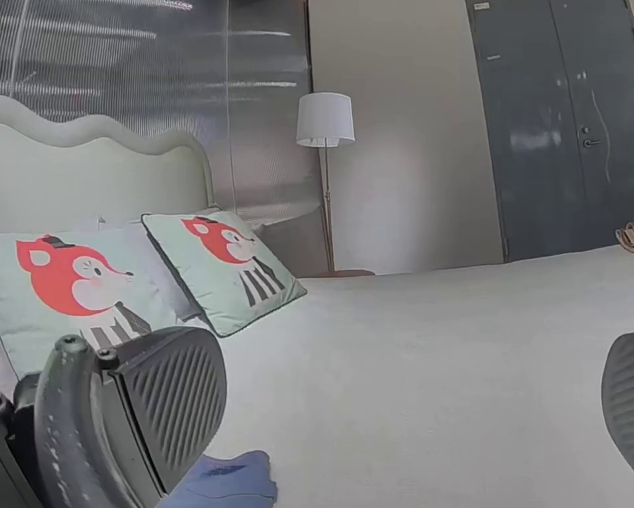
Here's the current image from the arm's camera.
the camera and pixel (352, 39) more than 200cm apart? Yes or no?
Yes

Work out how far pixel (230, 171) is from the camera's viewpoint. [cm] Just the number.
195.1

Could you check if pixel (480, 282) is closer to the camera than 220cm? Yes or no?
Yes

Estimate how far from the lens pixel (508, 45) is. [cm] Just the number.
230.0

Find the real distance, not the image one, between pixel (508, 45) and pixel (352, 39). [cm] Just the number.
131.1

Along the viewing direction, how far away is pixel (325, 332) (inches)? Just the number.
35.5

